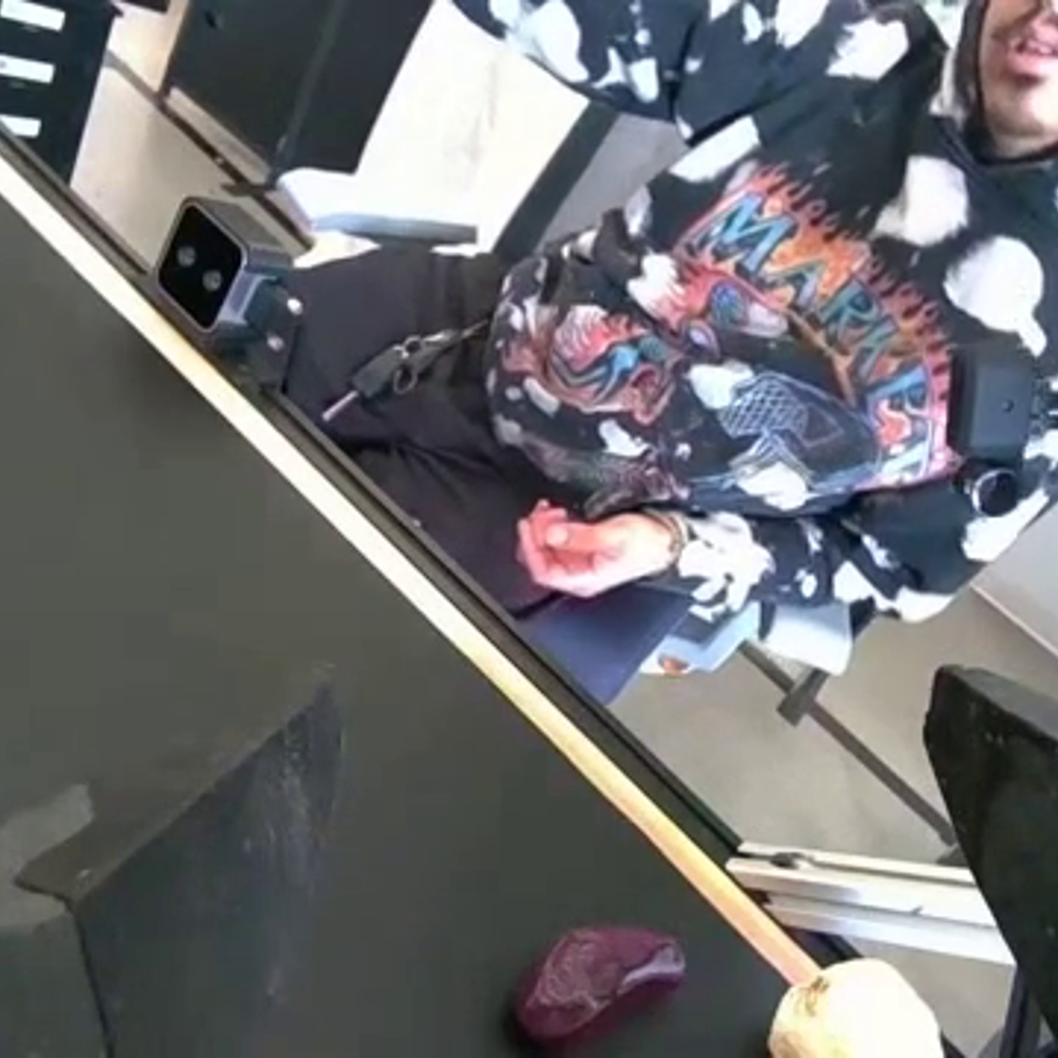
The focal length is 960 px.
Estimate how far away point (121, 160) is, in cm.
239.9
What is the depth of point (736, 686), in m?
2.062
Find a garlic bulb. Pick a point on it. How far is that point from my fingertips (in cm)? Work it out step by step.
Where the fingertips would meet: pixel (643, 705), depth ≈ 11.0 cm
Garlic bulb: pixel (850, 1015), depth ≈ 25.8 cm
Ahead = object depth - fingertip depth = 25.8 - 11.0 = 14.8 cm
Right of the fingertips ≈ 7.1 cm
Down from the fingertips ≈ 11.1 cm
Total distance = √(ahead² + right² + down²) = √(14.8² + 7.1² + 11.1²) = 19.8 cm
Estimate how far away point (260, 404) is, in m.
0.400
